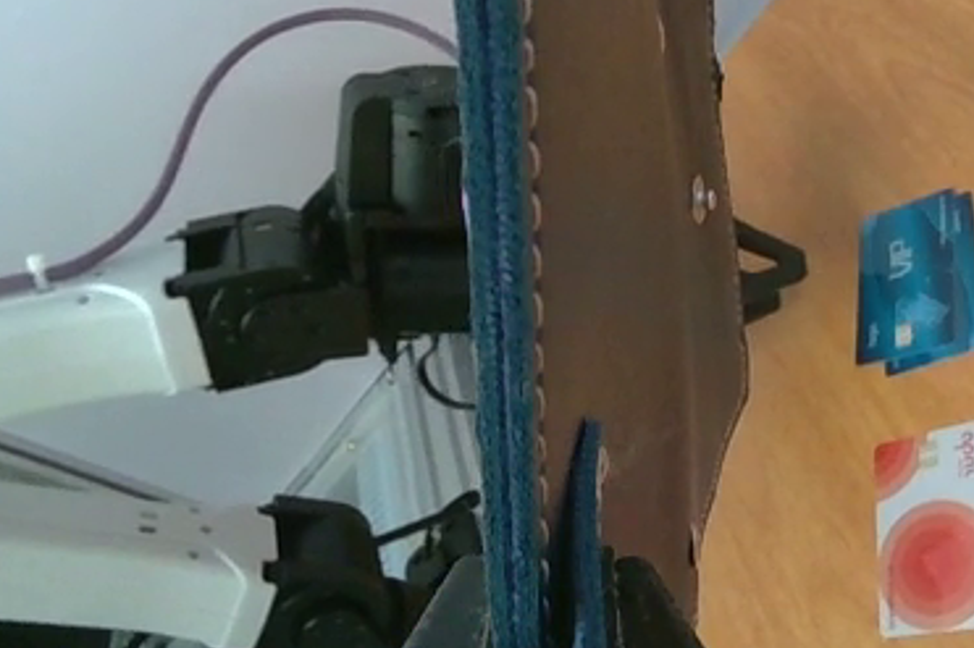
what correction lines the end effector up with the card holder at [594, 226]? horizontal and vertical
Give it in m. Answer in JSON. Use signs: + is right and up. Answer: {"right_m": 0.004, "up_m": 0.029}
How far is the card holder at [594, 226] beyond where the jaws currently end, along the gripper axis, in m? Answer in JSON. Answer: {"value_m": 0.022}
